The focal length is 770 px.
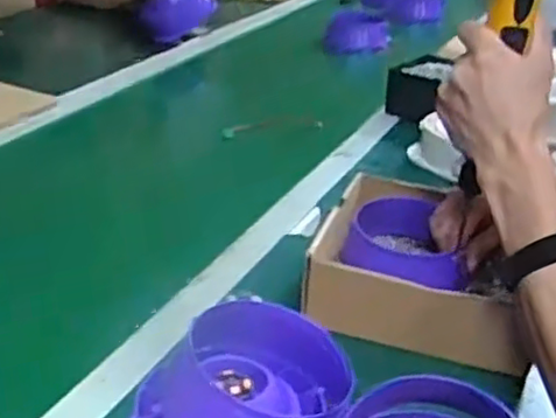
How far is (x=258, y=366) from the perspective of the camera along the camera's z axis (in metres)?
0.528

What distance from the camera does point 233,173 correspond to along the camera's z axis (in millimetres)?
1309

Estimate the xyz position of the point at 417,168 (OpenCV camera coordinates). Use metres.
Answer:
(0.184, -0.053, 1.031)

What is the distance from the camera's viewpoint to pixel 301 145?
1273 mm

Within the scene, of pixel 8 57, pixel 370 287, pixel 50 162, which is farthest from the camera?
pixel 8 57

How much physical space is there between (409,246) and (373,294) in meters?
0.156

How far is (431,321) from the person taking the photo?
637 mm

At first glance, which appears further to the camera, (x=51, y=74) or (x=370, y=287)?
(x=51, y=74)

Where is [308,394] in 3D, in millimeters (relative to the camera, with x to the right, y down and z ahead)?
(21, 130, 542)

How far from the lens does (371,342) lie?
696mm

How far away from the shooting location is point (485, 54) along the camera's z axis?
59.7 centimetres

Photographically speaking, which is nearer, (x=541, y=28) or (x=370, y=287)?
(x=541, y=28)

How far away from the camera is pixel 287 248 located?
2.643 ft

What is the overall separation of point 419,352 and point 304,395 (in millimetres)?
148

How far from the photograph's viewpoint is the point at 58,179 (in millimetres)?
1285

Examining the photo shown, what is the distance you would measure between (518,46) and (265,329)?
29.3 centimetres

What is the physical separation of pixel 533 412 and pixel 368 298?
0.160 metres

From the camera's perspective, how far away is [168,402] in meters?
0.502

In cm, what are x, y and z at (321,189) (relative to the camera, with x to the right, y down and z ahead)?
(5.1, -2.3, 91.7)

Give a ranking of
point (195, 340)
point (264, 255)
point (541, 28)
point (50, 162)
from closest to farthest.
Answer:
point (195, 340) → point (541, 28) → point (264, 255) → point (50, 162)

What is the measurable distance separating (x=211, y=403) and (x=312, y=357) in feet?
0.281

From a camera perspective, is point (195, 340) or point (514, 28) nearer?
point (195, 340)

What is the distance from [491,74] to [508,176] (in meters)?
0.080
